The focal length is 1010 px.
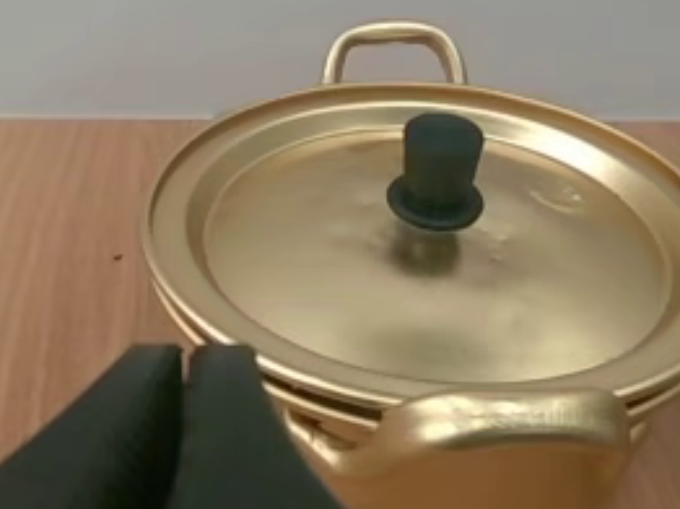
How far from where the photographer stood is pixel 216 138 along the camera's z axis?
32.1cm

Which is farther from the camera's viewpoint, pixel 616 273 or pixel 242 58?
pixel 242 58

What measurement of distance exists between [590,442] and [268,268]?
3.90 inches

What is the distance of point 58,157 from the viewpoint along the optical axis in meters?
0.45

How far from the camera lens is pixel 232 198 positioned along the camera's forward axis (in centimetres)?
30.1

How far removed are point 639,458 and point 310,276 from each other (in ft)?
0.41

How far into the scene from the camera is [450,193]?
28.1 centimetres

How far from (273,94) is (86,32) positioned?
9.4cm

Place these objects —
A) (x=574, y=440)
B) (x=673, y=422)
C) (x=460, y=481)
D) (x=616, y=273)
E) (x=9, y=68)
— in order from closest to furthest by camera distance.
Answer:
(x=574, y=440), (x=460, y=481), (x=616, y=273), (x=673, y=422), (x=9, y=68)

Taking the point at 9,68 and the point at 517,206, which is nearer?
the point at 517,206

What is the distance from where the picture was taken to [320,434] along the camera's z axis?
0.24 m

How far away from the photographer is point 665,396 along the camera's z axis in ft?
0.79

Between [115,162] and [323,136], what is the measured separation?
151 millimetres

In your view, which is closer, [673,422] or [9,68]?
[673,422]

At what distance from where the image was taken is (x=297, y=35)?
1.539 ft

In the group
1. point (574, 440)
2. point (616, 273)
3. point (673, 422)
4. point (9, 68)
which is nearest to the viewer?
point (574, 440)

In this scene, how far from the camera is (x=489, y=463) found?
22.3 cm

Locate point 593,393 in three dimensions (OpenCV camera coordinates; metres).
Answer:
(0.051, 0.027, 0.210)

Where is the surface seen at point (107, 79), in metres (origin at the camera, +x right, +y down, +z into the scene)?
(-0.111, -0.084, 0.474)

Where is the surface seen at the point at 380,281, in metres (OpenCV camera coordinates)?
(0.010, 0.007, 0.266)

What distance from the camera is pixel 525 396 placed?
206 millimetres

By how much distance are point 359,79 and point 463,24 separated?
56mm

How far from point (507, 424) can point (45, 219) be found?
0.866 feet
